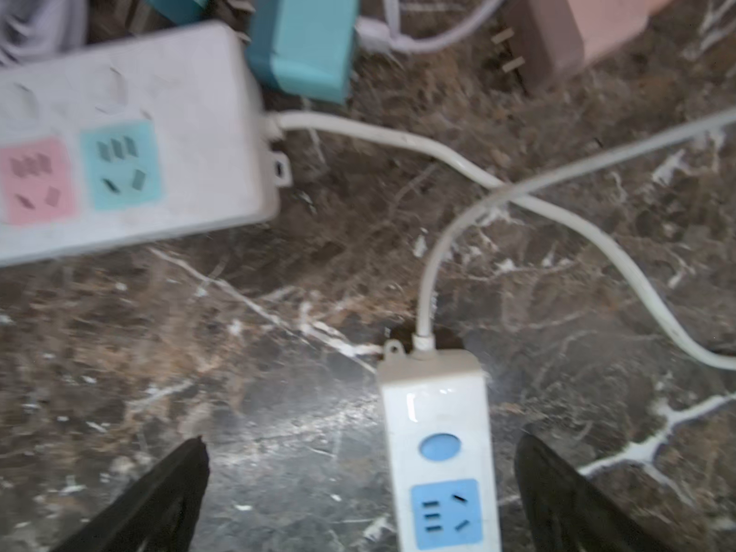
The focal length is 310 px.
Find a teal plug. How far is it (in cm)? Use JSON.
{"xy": [298, 54], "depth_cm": 14.1}
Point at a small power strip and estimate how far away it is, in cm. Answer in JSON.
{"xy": [432, 389], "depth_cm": 14.9}
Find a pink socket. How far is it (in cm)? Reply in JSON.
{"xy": [33, 165], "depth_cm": 14.5}
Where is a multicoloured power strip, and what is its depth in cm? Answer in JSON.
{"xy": [104, 147], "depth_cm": 14.5}
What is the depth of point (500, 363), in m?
0.18
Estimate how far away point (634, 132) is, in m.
0.16
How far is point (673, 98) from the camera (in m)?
0.16
